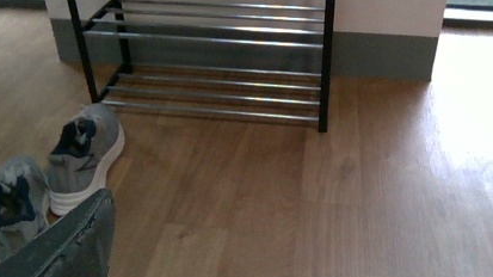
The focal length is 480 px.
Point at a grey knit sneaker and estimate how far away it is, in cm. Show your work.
Position in the image: (91, 142)
Edge pixels: (56, 212), (108, 108)
Size in the image = √((108 − 56)² + (212 − 108)²) = 116 px
True size ≈ 19.1 cm
Distance from the camera = focal length × true size / size in the image = 480 × 19.1 / 116 = 79.0 cm
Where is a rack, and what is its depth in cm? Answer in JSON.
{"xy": [242, 88], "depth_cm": 108.1}
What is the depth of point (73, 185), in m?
0.751
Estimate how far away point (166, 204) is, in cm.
77.9
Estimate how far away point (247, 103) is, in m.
1.021
